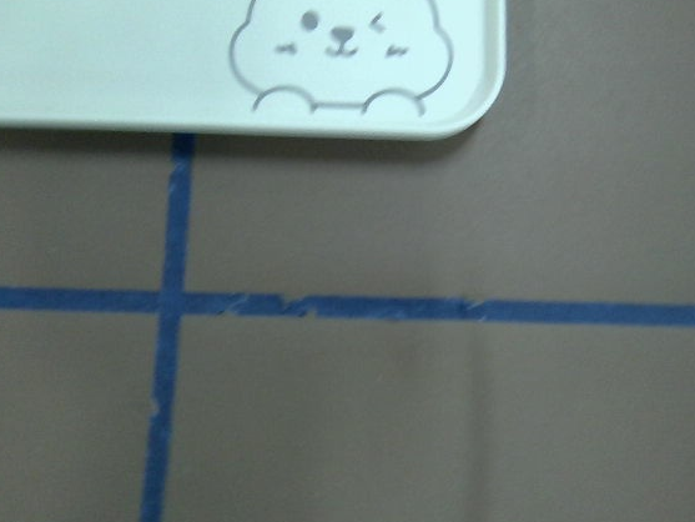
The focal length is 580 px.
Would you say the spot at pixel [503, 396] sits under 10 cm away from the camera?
no
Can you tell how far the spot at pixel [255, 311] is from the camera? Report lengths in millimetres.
roughly 249 mm
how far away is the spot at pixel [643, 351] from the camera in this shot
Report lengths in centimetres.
roughly 24.8 cm
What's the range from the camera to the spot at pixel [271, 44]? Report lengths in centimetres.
roughly 26.9 cm
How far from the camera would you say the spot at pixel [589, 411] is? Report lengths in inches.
roughly 9.5 in
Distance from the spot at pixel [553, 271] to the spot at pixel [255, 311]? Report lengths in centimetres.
roughly 13.1 cm
